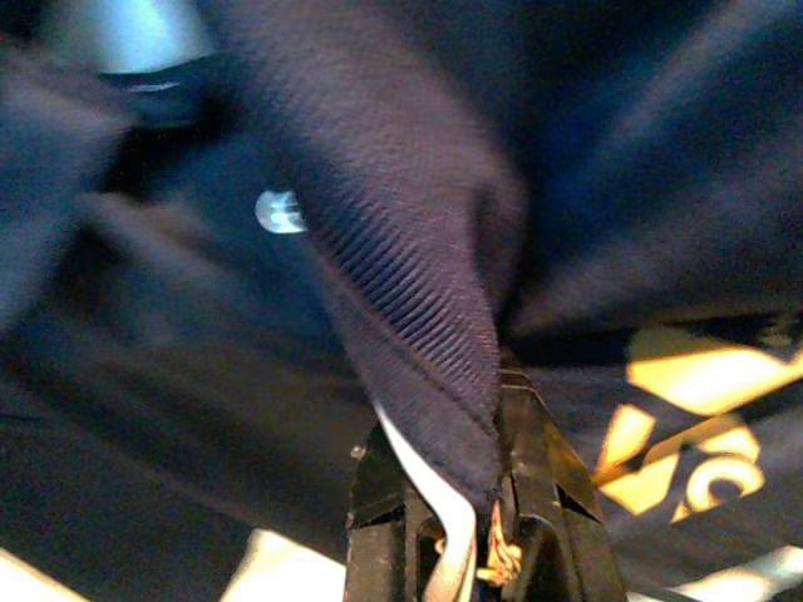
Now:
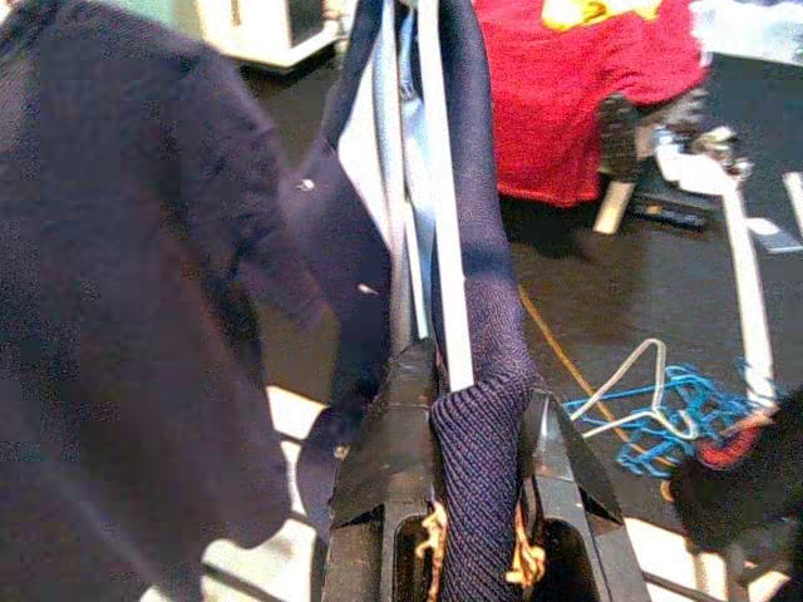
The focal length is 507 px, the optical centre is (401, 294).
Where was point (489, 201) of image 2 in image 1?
moved
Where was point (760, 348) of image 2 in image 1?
out of view
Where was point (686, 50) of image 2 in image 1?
out of view
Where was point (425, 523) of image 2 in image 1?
moved
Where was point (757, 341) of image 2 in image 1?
out of view
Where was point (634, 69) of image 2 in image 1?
out of view
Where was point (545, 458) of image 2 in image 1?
on the gripper
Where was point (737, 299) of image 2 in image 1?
out of view
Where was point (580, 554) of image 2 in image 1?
on the gripper
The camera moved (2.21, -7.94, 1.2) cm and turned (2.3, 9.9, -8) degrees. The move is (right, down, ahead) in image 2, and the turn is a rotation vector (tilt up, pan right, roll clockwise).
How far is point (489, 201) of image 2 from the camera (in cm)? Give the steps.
In image 1: it moved, so can't triangulate
Depth ~ 10.2 cm
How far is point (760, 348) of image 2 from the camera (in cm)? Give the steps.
In image 1: out of view, so can't triangulate
Depth ~ 106.3 cm
